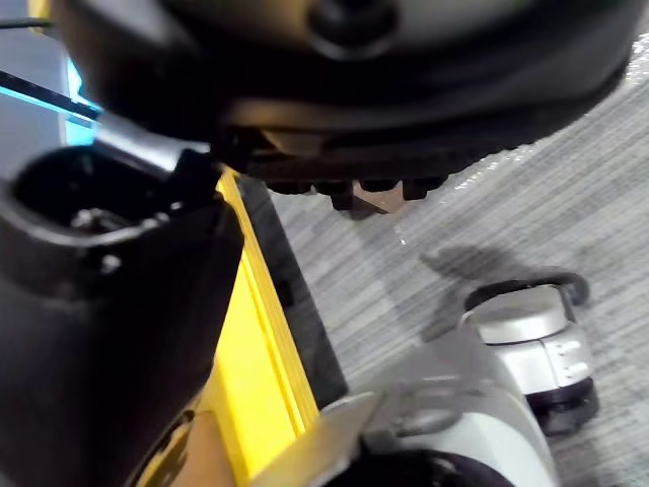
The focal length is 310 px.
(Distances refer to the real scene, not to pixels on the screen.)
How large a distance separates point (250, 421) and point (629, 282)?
0.714 metres

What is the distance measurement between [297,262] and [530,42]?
84.3 centimetres

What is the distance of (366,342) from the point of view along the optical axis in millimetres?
742

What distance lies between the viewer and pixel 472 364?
21.7 cm

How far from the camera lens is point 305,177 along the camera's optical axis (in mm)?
71

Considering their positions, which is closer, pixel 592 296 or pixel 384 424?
pixel 384 424

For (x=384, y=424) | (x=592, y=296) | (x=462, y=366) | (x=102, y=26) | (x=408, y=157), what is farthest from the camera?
(x=592, y=296)

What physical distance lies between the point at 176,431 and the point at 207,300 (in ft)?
0.110

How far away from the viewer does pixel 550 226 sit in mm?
572

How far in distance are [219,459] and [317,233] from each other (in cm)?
54.1

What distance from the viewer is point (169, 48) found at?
37mm

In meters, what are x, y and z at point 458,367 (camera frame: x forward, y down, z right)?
(0.212, 0.081, 0.088)

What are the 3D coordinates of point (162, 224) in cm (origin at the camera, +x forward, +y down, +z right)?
(4.9, -0.4, -2.6)

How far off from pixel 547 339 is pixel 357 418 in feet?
0.660

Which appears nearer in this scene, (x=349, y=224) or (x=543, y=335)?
(x=543, y=335)

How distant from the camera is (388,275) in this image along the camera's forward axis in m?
0.730

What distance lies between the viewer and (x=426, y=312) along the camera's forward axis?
2.222ft

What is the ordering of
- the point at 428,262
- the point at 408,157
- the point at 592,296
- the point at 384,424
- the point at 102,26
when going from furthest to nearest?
1. the point at 428,262
2. the point at 592,296
3. the point at 384,424
4. the point at 408,157
5. the point at 102,26

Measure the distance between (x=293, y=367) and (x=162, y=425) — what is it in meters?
0.569

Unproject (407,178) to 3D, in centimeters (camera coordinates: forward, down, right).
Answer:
(7.4, -1.7, 1.8)

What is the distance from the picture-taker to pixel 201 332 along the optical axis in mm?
65

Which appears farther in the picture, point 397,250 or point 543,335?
point 397,250

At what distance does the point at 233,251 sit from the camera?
0.072m
